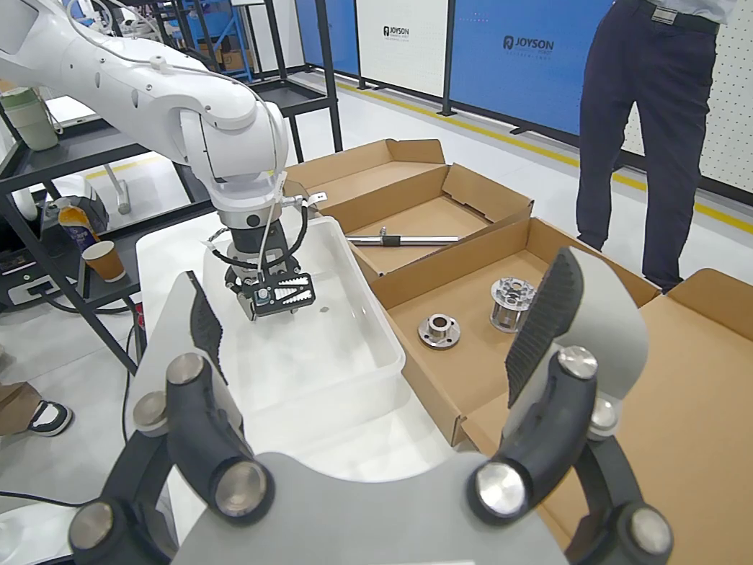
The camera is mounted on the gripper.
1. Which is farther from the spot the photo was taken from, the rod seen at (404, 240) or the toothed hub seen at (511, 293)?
The rod
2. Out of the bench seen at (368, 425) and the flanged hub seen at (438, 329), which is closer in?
The bench
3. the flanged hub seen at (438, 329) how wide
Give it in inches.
2.1 in
